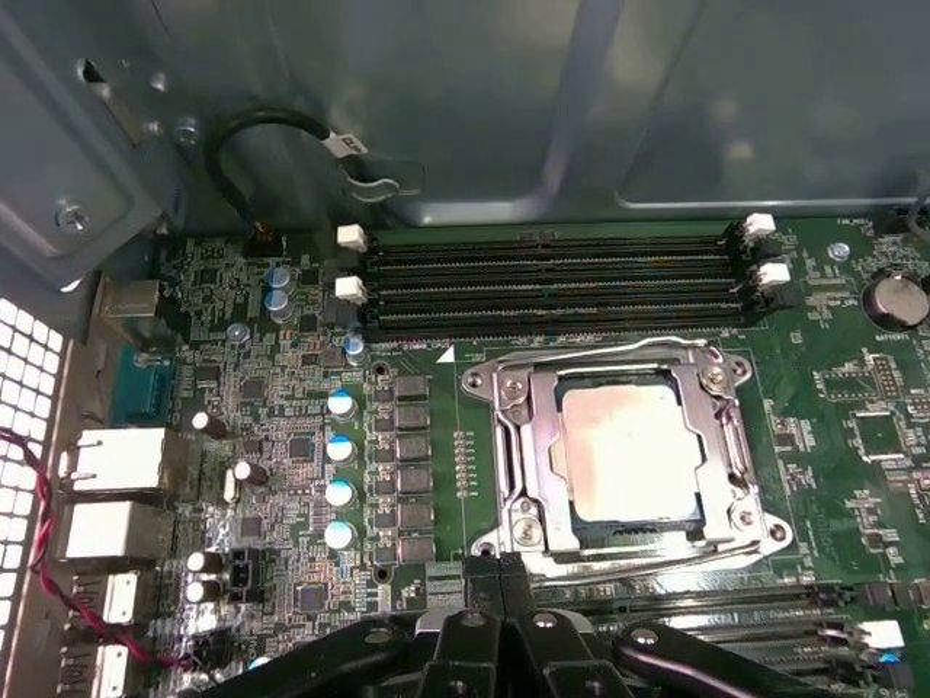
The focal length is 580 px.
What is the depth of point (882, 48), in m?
0.156
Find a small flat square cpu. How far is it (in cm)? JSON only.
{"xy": [628, 452], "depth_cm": 18.4}
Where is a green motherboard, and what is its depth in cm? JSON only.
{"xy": [249, 438], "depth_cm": 18.9}
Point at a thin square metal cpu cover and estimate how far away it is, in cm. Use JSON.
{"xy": [730, 450], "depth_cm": 18.8}
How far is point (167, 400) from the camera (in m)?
0.190
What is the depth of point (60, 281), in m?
0.153
